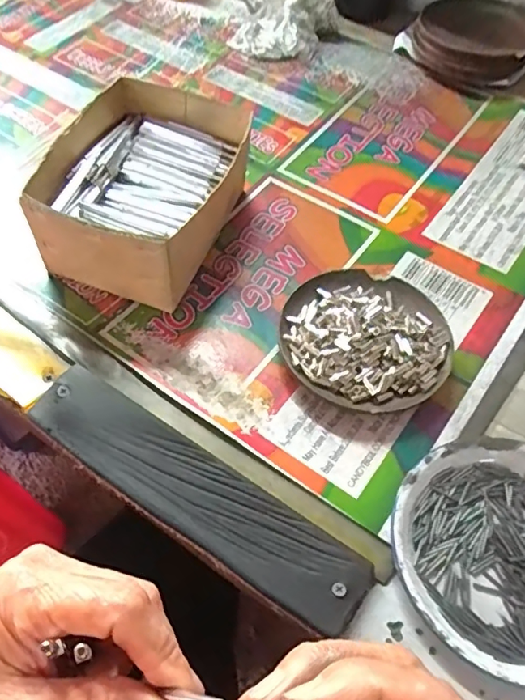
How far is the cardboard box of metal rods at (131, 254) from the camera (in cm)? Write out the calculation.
Edge pixels: (167, 86), (99, 289)
True span ≈ 16.2 cm
Span in the image = √((167 - 99)² + (289 - 86)²) = 214 px
Focal length ≈ 530 px
Distance from the camera = focal length × true span / span in the image = 530 × 16.2 / 214 = 40.1 cm
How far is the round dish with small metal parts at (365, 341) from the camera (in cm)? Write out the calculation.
Edge pixels: (278, 341), (453, 341)
True span ≈ 12.0 cm
Span in the image = 453 - 278 = 175 px
Distance from the camera = focal length × true span / span in the image = 530 × 12.0 / 175 = 36.3 cm
